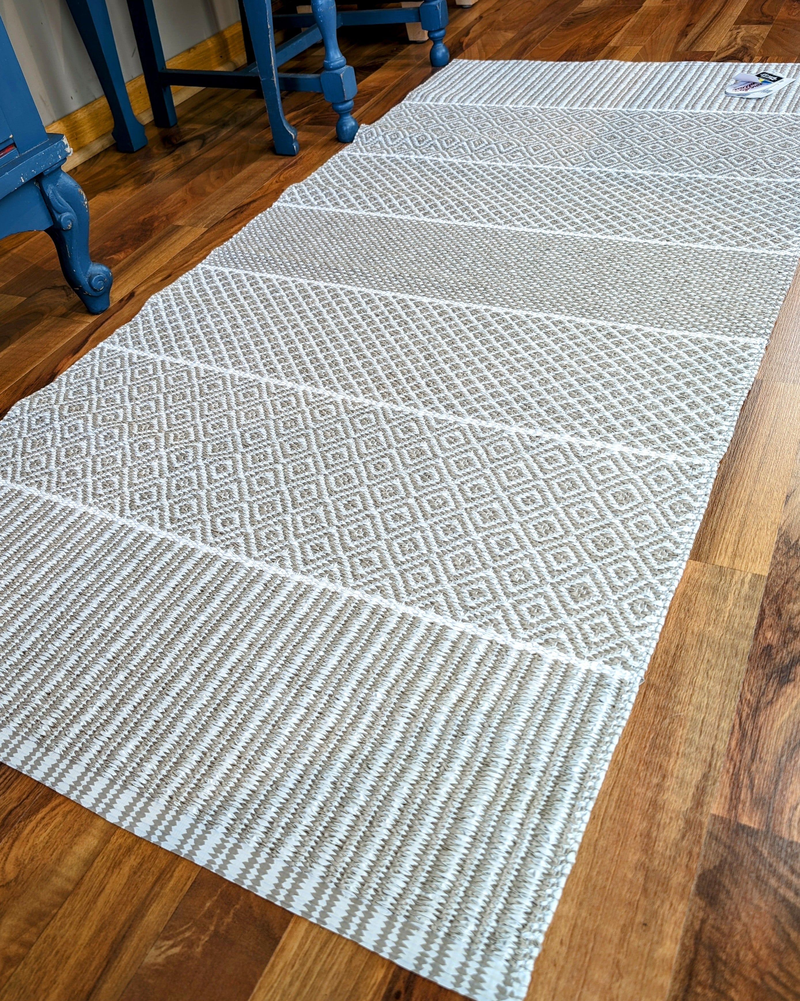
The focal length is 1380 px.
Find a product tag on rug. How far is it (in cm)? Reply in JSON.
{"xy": [757, 84], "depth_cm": 221.5}
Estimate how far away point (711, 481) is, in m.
1.443
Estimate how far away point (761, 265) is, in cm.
173.2
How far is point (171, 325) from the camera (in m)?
1.763
